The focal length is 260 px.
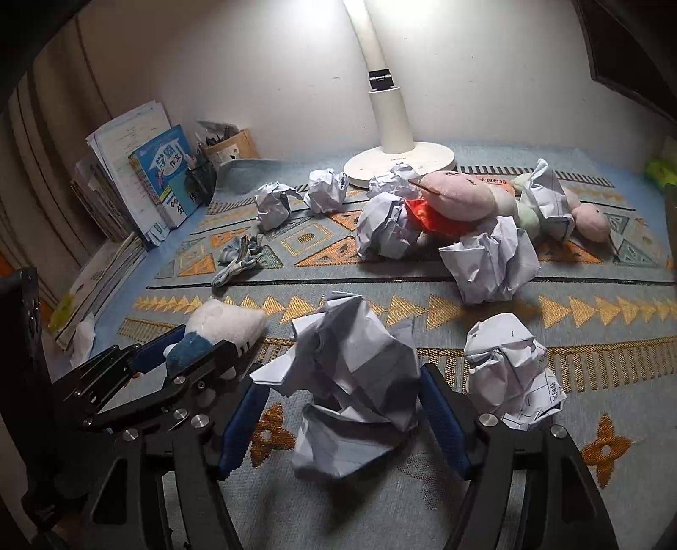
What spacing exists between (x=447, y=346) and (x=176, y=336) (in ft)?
0.59

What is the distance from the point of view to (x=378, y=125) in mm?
304

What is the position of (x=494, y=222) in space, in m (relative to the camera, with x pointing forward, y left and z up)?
(0.128, -0.089, 0.046)

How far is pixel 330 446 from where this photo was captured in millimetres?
93

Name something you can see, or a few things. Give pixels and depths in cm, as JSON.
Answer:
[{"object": "plush toy", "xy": [224, 321], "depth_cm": 16.1}, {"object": "pink plush caterpillar", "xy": [457, 199], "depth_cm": 12.7}, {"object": "large crumpled paper ball", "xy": [360, 372], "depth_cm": 9.9}]

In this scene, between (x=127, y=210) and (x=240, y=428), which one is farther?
(x=127, y=210)

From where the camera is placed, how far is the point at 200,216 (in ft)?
1.49

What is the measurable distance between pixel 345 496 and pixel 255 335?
11.9cm

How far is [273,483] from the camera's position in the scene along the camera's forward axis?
0.370ft

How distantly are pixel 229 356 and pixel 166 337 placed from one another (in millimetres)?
54

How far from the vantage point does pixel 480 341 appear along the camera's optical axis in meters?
0.10

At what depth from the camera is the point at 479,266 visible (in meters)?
0.12

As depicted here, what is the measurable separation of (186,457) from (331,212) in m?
0.27

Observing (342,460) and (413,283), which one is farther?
(413,283)

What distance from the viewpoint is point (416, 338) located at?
0.493 feet

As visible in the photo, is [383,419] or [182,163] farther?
[182,163]

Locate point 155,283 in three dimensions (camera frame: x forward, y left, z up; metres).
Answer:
(0.319, 0.279, 0.025)

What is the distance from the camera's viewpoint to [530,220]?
148 millimetres
